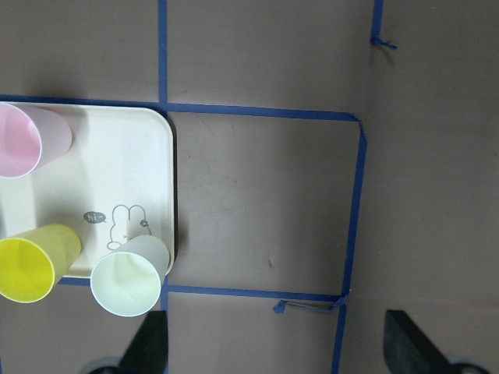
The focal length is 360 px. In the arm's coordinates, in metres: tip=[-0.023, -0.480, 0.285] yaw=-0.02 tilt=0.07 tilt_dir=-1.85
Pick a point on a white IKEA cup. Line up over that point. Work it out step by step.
White IKEA cup: pixel (127, 278)
Where the gripper would land: (267, 191)
Gap right in the picture ≈ -0.177 m
Gap up in the picture ≈ -0.104 m
Picture right, in the arm's axes = (cos(yaw), sin(yaw)) = (cos(-0.02), sin(-0.02)) = (1.000, -0.020)
Picture up, in the arm's axes = (-sin(yaw), cos(yaw)) = (0.020, 1.000)
Move = gap right × picture right + gap up × picture up = -0.177 × (1.000, -0.020) + (-0.104) × (0.020, 1.000) = (-0.179, -0.100) m
New position = tip + move = (-0.023, -0.480) + (-0.179, -0.100) = (-0.202, -0.580) m
Length of the move = √((-0.179)² + (-0.100)²) = 0.205 m
Lined up before the move (within 0.02 m)? 0.205 ≥ 0.02, so no
